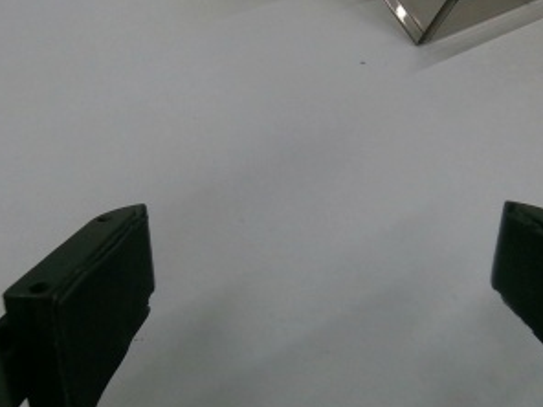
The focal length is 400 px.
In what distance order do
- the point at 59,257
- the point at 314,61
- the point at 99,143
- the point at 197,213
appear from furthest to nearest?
1. the point at 314,61
2. the point at 99,143
3. the point at 197,213
4. the point at 59,257

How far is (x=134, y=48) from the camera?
0.20m

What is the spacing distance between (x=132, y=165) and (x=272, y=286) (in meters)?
0.08

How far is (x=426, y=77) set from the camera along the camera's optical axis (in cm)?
18.2

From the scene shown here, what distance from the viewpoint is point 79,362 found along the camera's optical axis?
66 millimetres

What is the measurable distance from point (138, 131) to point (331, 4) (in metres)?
0.13

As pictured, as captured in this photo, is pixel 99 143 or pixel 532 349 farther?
pixel 99 143

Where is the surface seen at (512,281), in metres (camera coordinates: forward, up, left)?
(0.087, -0.017, -0.054)

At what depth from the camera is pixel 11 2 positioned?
0.24 metres

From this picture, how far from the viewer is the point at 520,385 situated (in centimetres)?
10.6

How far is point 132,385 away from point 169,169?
0.257ft

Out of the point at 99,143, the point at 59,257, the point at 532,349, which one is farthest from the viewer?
the point at 99,143

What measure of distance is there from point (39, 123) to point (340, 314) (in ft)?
0.49

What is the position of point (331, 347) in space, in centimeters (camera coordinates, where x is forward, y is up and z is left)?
(11.5, -4.1, -1.7)

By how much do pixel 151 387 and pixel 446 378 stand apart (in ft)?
0.27

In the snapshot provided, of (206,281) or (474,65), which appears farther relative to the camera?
(474,65)

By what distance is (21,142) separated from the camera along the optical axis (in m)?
0.17

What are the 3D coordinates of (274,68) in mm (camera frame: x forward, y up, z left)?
(190, 65, -1)

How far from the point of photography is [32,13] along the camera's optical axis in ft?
0.75

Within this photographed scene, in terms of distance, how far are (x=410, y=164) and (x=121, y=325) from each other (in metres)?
0.12

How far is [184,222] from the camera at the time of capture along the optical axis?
0.14 meters

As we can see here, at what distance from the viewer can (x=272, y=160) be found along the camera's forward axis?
157 millimetres
